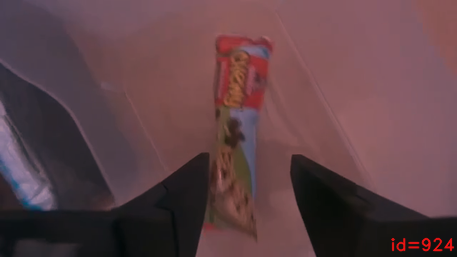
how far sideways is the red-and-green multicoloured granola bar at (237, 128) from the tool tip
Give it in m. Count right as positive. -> -0.005
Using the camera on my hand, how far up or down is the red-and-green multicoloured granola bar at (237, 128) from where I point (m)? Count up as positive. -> +0.011
